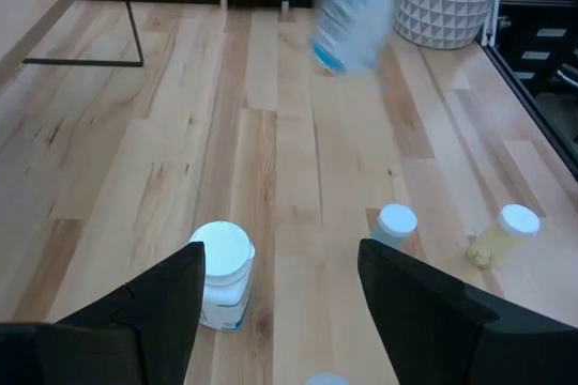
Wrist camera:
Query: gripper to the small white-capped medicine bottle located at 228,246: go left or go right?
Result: Left
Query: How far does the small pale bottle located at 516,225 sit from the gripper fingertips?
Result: 9.3 inches
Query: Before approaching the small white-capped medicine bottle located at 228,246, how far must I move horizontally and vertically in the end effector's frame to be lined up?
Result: Left: 0.9 inches; down: 1.8 inches
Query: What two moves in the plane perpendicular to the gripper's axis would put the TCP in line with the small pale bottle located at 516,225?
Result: Right: 7.4 inches; down: 2.0 inches
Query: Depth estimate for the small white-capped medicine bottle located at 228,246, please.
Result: 8.4 inches
